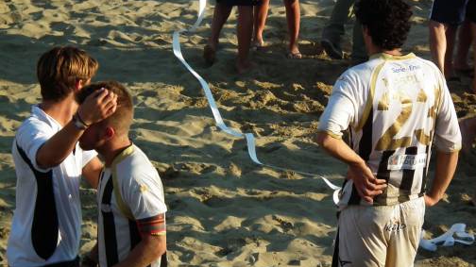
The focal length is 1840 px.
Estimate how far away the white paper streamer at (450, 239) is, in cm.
1125.0
